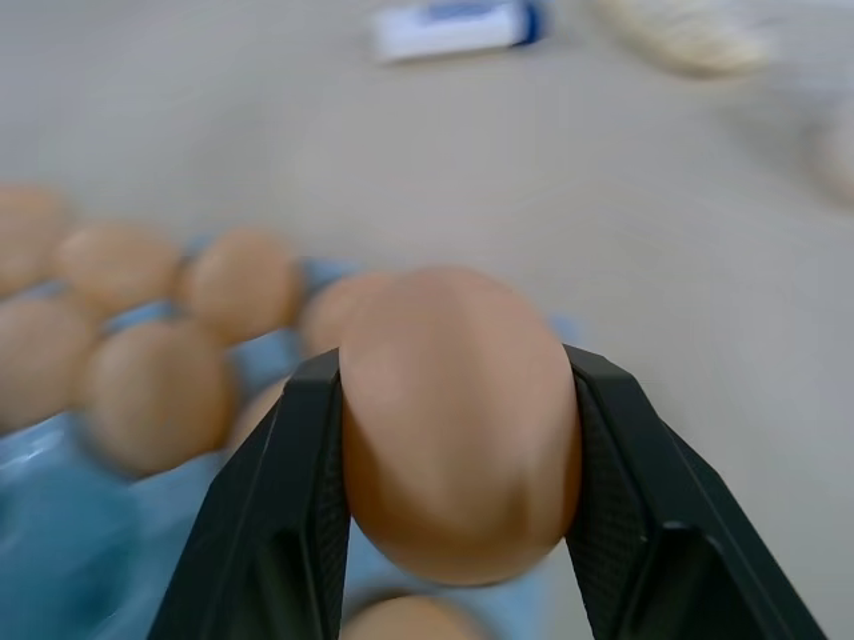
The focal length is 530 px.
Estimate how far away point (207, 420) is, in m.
0.151
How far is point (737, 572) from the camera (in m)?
0.055
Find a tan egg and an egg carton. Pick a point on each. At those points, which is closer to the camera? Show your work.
Tan egg: at (463, 432), depth: about 6.8 cm
Egg carton: at (94, 539), depth: about 14.3 cm
Comparison: 6.8 < 14.3
Closer: tan egg
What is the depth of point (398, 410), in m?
0.070
